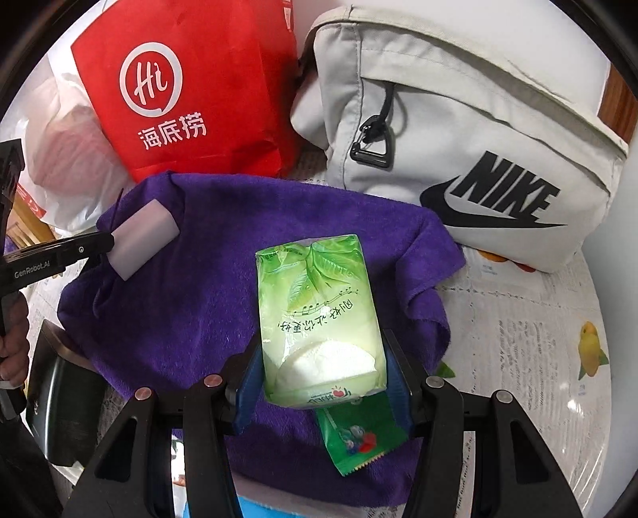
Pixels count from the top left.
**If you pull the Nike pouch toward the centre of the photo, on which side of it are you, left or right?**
Left

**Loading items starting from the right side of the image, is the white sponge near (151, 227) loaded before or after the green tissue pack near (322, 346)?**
After

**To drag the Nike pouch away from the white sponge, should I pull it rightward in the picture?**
Yes

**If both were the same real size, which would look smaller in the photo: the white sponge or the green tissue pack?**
The white sponge

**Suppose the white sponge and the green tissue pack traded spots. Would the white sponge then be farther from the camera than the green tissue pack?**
No

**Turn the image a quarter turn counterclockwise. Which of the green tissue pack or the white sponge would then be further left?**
The white sponge

